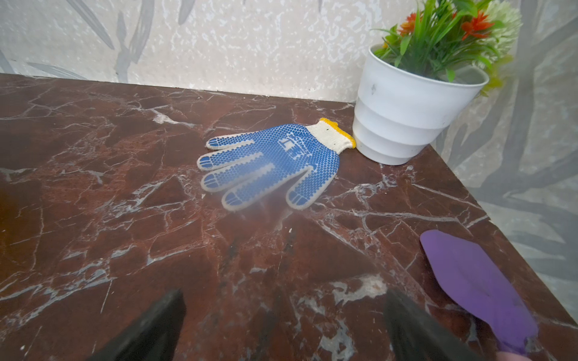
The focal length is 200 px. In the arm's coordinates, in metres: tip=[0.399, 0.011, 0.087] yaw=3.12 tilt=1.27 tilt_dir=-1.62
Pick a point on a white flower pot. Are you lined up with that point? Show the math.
White flower pot: pixel (408, 106)
Where the gripper would land if lowered straight down: (275, 337)
Gap right in the picture ≈ 0.132 m
Gap up in the picture ≈ 0.180 m
Picture right, in the arm's axes = (cos(yaw), sin(yaw)) = (cos(3.12), sin(3.12)) = (-1.000, 0.022)
Picture up, in the arm's axes = (-sin(yaw), cos(yaw)) = (-0.022, -1.000)
Move = gap right × picture right + gap up × picture up = 0.132 × (-1.000, 0.022) + 0.180 × (-0.022, -1.000) = (-0.136, -0.177) m
Target = tip + move = (0.399, 0.011) + (-0.136, -0.177) = (0.263, -0.166) m
Length of the move = √((-0.136)² + (-0.177)²) = 0.223 m
Lined up (within 0.02 m)? 0.223 ≥ 0.02, so no
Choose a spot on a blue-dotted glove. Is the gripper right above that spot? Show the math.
Blue-dotted glove: pixel (256, 161)
Where the gripper would land if lowered straight down: (275, 337)
Gap right in the picture ≈ -0.034 m
Gap up in the picture ≈ 0.175 m
Picture right, in the arm's axes = (cos(yaw), sin(yaw)) = (cos(3.12), sin(3.12)) = (-1.000, 0.022)
Picture up, in the arm's axes = (-sin(yaw), cos(yaw)) = (-0.022, -1.000)
Move = gap right × picture right + gap up × picture up = -0.034 × (-1.000, 0.022) + 0.175 × (-0.022, -1.000) = (0.030, -0.176) m
Target = tip + move = (0.399, 0.011) + (0.030, -0.176) = (0.429, -0.165) m
Length of the move = √(0.030² + (-0.176)²) = 0.179 m
Lined up (within 0.02 m)? 0.179 ≥ 0.02, so no
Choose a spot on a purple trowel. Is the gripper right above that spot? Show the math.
Purple trowel: pixel (470, 279)
Where the gripper would land if lowered straight down: (275, 337)
Gap right in the picture ≈ 0.160 m
Gap up in the picture ≈ 0.037 m
Picture right, in the arm's axes = (cos(yaw), sin(yaw)) = (cos(3.12), sin(3.12)) = (-1.000, 0.022)
Picture up, in the arm's axes = (-sin(yaw), cos(yaw)) = (-0.022, -1.000)
Move = gap right × picture right + gap up × picture up = 0.160 × (-1.000, 0.022) + 0.037 × (-0.022, -1.000) = (-0.161, -0.033) m
Target = tip + move = (0.399, 0.011) + (-0.161, -0.033) = (0.238, -0.022) m
Length of the move = √((-0.161)² + (-0.033)²) = 0.164 m
Lined up (within 0.02 m)? 0.164 ≥ 0.02, so no
